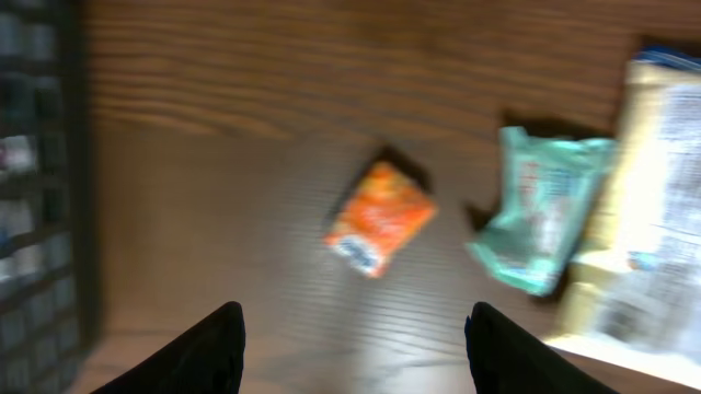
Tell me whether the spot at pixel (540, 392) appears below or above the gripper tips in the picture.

The spot at pixel (540, 392) appears below the gripper tips in the picture.

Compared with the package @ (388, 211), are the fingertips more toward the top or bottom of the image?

The fingertips are nearer the bottom of the image than the package @ (388, 211).

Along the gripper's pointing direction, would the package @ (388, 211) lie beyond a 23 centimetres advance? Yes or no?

No

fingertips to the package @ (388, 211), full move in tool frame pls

It's 2.5 centimetres right, 4.6 centimetres down and 14.9 centimetres forward.

